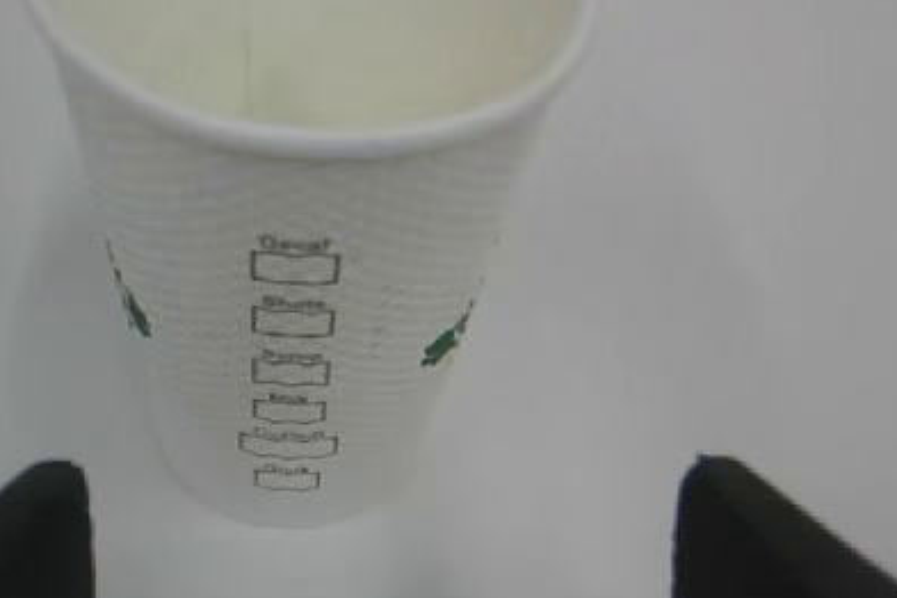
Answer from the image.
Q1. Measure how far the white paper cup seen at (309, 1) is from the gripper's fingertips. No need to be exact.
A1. About 12 cm

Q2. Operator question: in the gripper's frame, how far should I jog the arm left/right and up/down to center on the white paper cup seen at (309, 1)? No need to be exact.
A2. Left by 1 cm and up by 4 cm

